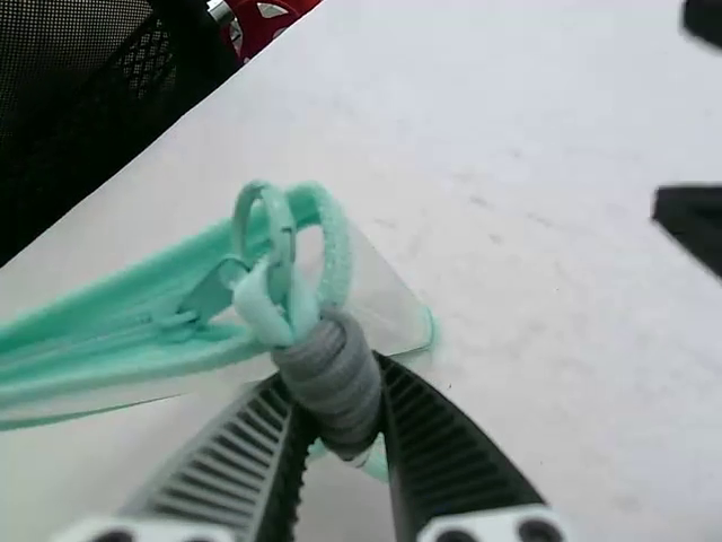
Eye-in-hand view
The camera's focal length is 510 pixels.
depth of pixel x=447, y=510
around 78 millimeters
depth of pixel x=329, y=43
around 470 millimeters
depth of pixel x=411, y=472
around 89 millimeters
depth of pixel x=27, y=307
around 406 millimeters
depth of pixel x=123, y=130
around 758 millimeters
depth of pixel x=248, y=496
around 85 millimeters
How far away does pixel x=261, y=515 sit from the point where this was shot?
around 80 millimeters
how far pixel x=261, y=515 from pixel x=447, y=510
around 29 millimeters
